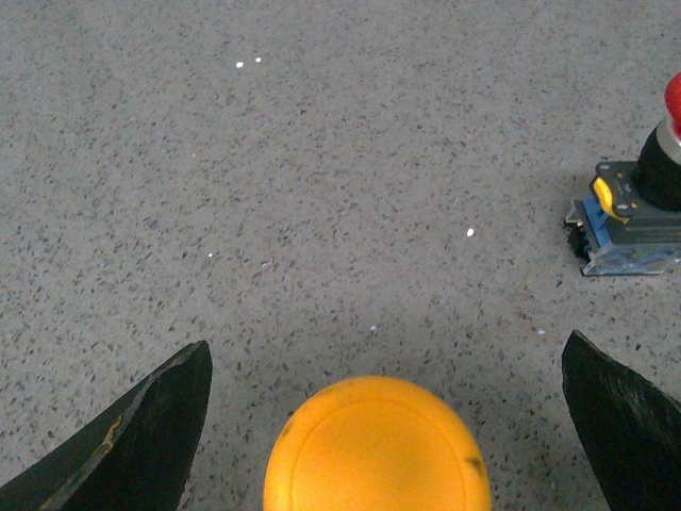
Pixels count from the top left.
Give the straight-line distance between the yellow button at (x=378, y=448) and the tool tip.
approx. 31 millimetres
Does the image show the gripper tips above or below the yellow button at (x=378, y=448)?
above
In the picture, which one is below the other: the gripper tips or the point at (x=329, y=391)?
the point at (x=329, y=391)
